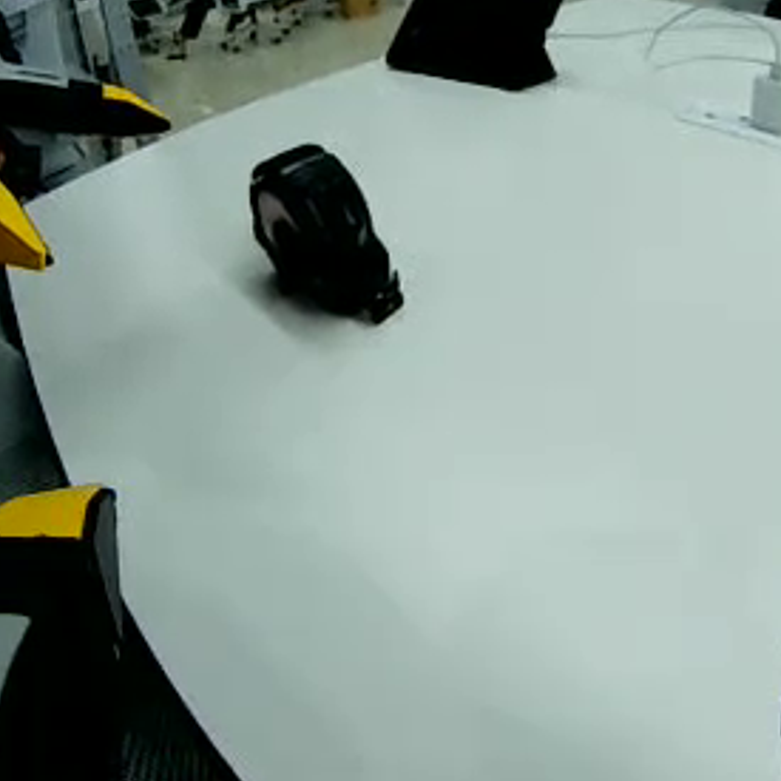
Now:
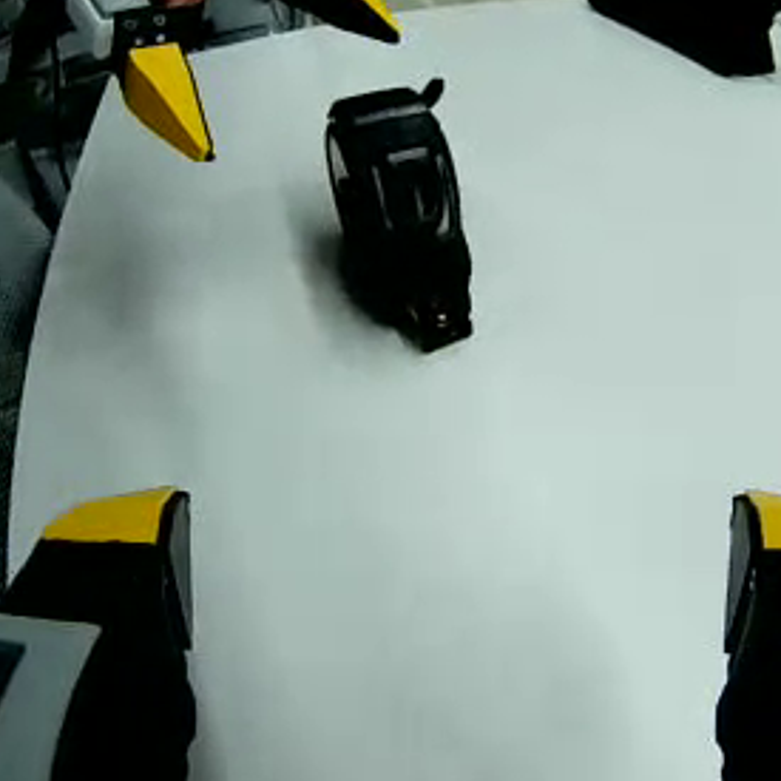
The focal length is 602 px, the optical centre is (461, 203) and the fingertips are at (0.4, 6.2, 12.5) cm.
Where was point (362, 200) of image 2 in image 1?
[303, 223]
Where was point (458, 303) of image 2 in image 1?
[388, 283]
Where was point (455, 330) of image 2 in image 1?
[392, 303]
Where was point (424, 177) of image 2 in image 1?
[347, 197]
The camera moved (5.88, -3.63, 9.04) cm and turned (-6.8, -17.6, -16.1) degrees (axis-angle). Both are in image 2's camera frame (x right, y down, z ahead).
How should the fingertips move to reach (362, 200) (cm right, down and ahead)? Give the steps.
Match in image 1: (303, 223)
Lens distortion: small
With the camera's turn undone = (303, 223) rotated by (6.8, 17.6, 16.1) degrees = (499, 134)
Disparity in x = 499 - 362 = 137 px
Pixels from centre = 499 - 461 = 38 px
Depth = (focal length · move right - pixels from centre · move ahead) / disparity = (602 · 5.88 - 38 · 9.04) / 137 = (3539.76 - 343.52) / 137 = 3196.24 / 137 = 23.3 cm
Right of the camera = (x - centre x) · depth / focal length = (362 - 461) · 23.3 / 602 = -3.8 cm
Down from the camera = (y - centre y) · depth / focal length = (200 - 203) · 23.3 / 602 = -0.1 cm
Offset = (right, down, depth) - fingertips = (-3.8, -0.1, 23.3) - (0.4, 6.2, 12.5) = (-4.2, -6.3, 10.8) cm
Between the fingers? no
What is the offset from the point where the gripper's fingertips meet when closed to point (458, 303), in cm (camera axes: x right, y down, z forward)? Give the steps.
Match in image 1: (388, 283)
Lens distortion: small
With the camera's turn undone = (388, 283) rotated by (6.8, 17.6, 16.1) degrees = (563, 214)
Disparity in x = 563 - 458 = 105 px
Pixels from centre = 563 - 461 = 102 px
Depth = (focal length · move right - pixels from centre · move ahead) / disparity = (602 · 5.88 - 102 · 9.04) / 105 = (3539.76 - 922.08) / 105 = 2617.68 / 105 = 24.9 cm
Right of the camera = (x - centre x) · depth / focal length = (458 - 461) · 24.9 / 602 = -0.1 cm
Down from the camera = (y - centre y) · depth / focal length = (303 - 203) · 24.9 / 602 = 4.1 cm
Offset = (right, down, depth) - fingertips = (-0.1, 4.1, 24.9) - (0.4, 6.2, 12.5) = (-0.5, -2.1, 12.4) cm
Between the fingers? no
